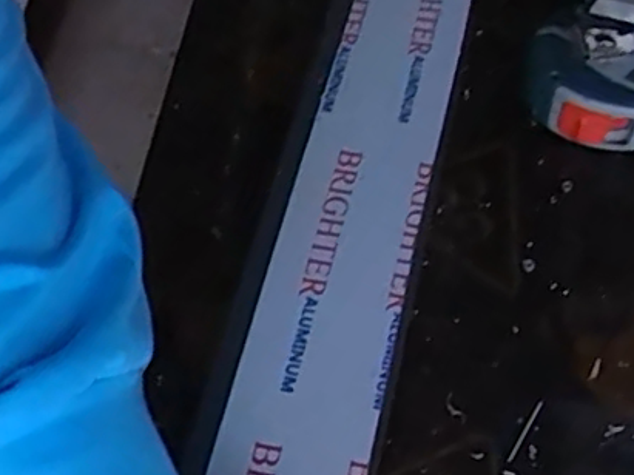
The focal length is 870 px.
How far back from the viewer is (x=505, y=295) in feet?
1.444

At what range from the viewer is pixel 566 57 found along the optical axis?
45.4 cm

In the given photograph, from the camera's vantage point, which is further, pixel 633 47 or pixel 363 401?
pixel 633 47

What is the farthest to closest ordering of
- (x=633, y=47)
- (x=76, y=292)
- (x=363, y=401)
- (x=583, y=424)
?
(x=633, y=47), (x=583, y=424), (x=363, y=401), (x=76, y=292)

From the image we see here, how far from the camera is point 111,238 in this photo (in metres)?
0.314

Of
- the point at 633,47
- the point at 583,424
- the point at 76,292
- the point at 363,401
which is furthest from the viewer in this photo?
the point at 633,47

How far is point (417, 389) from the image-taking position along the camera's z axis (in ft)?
1.375

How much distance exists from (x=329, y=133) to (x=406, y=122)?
3.8cm

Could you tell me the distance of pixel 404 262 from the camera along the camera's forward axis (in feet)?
1.282

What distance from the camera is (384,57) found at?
18.09 inches

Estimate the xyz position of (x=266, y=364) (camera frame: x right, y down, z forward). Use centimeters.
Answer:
(-2.1, 5.4, 37.3)

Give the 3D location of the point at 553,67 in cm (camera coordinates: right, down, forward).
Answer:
(12.4, -9.0, 45.4)

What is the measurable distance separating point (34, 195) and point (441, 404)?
0.214 metres

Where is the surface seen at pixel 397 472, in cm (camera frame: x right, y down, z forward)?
(3.7, 10.8, 39.9)

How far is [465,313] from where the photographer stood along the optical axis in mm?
434

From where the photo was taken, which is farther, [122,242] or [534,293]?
[534,293]

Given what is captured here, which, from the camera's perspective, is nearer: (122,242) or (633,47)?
(122,242)

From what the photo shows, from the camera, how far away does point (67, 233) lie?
30.6 cm

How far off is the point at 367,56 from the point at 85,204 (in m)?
0.202

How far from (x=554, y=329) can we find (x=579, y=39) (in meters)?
0.156

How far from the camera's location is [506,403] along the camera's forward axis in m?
0.409

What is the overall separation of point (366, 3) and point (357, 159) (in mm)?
108

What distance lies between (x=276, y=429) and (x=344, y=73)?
194 mm
